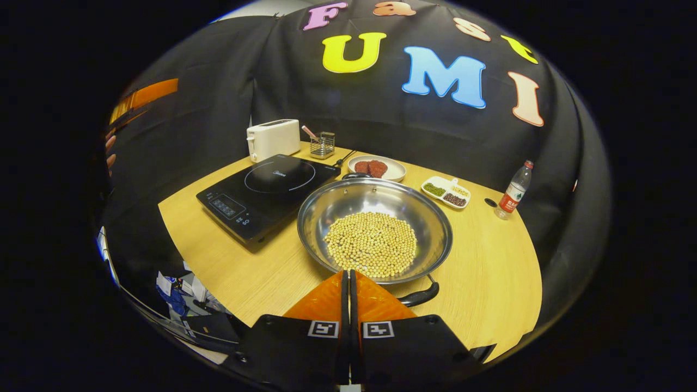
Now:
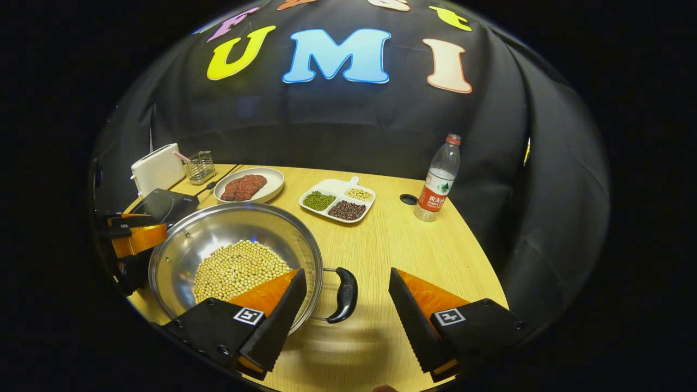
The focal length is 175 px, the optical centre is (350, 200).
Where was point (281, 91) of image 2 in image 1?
[398, 97]
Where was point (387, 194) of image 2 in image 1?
[476, 195]
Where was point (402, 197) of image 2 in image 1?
[486, 200]
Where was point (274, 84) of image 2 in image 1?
[391, 89]
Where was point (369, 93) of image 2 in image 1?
[469, 114]
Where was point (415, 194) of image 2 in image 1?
[494, 199]
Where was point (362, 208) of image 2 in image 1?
[463, 200]
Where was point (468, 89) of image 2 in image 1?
[541, 123]
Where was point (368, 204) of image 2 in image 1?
[467, 199]
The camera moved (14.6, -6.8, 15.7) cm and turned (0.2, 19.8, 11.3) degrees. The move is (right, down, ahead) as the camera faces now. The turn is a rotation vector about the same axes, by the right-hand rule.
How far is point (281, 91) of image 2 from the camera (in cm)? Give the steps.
Same point in image 1: (398, 97)
Lens distortion: too large to triangulate
Depth ~ 48.0 cm
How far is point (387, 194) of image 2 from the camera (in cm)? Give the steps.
Same point in image 1: (476, 195)
Lens distortion: too large to triangulate
Depth ~ 51.9 cm
